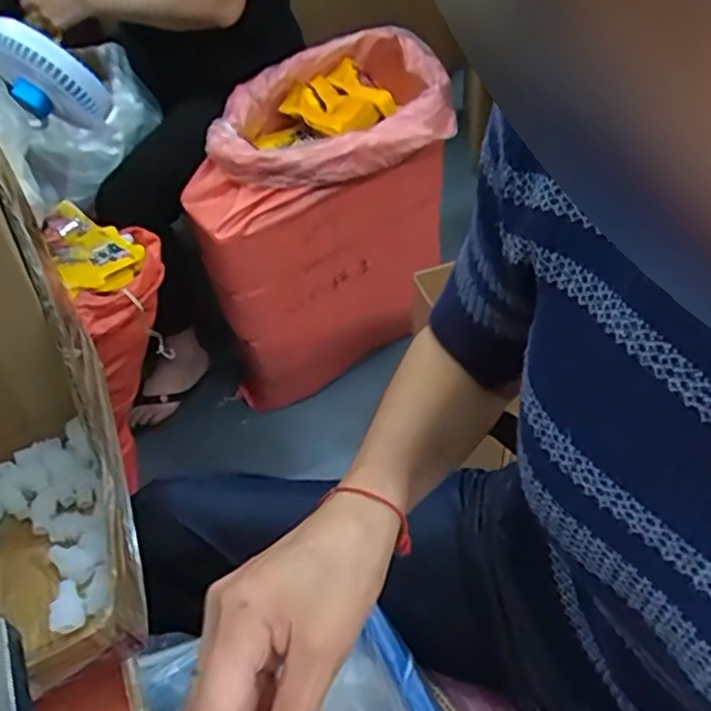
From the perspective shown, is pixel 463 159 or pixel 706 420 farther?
pixel 463 159

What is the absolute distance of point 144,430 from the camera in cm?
131.2

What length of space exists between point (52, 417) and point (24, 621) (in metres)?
0.158

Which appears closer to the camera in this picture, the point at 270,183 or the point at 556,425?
the point at 556,425

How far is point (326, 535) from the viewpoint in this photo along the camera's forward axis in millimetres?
309

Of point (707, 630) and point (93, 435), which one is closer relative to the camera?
point (707, 630)

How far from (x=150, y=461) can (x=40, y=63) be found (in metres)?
0.707

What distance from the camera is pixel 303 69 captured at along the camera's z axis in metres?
1.168

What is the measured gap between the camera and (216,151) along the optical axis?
108.2cm

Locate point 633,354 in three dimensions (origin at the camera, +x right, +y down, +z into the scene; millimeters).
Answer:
(105, 0, 253)

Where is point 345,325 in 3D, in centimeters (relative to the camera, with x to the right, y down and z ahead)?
(-2.0, -5.7, 129.4)

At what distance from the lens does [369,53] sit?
3.854 ft

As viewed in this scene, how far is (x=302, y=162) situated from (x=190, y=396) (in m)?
0.585

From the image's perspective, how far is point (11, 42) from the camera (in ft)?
2.949

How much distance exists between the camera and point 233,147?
1.026 m

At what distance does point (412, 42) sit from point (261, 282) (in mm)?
482

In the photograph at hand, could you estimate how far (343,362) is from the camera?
1.371 metres

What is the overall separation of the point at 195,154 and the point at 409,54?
543mm

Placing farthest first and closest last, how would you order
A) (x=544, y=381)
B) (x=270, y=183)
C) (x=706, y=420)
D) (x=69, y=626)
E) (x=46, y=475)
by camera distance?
1. (x=270, y=183)
2. (x=46, y=475)
3. (x=69, y=626)
4. (x=544, y=381)
5. (x=706, y=420)

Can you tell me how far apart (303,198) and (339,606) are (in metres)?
0.859

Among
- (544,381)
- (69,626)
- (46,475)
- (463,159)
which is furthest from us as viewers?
(463,159)

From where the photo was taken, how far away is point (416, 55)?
1.136 m

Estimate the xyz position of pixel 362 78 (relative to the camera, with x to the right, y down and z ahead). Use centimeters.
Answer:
(1.3, -47.9, 115.5)
